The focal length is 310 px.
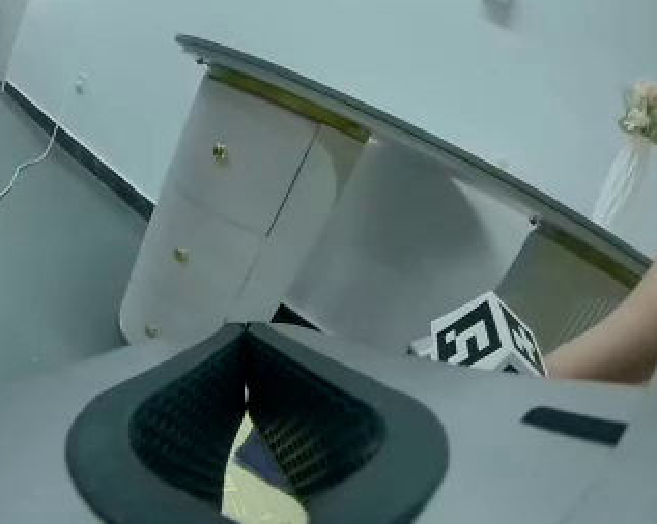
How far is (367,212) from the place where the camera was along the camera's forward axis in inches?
39.20

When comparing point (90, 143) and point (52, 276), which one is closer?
point (52, 276)

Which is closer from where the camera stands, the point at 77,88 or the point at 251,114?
the point at 251,114

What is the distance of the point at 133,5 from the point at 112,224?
1.108 metres

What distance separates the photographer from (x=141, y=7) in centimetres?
97.3

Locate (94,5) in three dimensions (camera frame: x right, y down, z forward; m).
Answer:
(-1.245, -1.382, 1.021)

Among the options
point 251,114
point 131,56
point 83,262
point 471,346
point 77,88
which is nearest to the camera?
point 471,346

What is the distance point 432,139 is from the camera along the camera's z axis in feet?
1.343

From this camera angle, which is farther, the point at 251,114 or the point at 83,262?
the point at 83,262

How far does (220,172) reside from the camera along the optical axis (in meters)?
0.511

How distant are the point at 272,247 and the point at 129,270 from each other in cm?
66.5

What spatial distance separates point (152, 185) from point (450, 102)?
3.936 ft

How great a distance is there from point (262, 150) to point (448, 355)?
41.1cm

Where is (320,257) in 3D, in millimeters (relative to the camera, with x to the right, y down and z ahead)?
(-26, -13, 1075)

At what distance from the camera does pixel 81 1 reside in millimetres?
1032

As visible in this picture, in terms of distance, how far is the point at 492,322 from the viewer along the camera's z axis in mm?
235

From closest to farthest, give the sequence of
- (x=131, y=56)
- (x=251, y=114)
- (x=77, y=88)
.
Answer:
(x=251, y=114) < (x=131, y=56) < (x=77, y=88)

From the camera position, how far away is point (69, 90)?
1203mm

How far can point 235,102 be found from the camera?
1.540 feet

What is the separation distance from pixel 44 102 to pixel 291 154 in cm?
203.7

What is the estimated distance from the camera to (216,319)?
659 millimetres

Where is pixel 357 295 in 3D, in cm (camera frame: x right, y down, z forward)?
(9.5, 10.9, 107.7)

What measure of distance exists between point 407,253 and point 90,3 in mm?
2079
